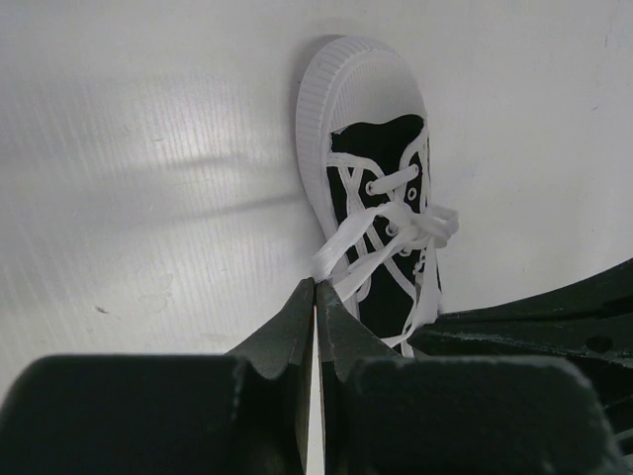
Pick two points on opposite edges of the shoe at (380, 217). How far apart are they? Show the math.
Physical span ~ 19.9 cm
Opposite edges: (358, 38), (397, 344)
Span in pixels = sqrt((397 - 358)**2 + (344 - 38)**2) = 308 px
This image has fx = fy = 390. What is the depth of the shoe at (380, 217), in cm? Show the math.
Depth = focal length * physical span / span in pixels = 390 * 19.9 / 308 = 25.2 cm
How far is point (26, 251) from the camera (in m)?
0.20
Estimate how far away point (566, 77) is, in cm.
39.4
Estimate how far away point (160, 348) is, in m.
0.25
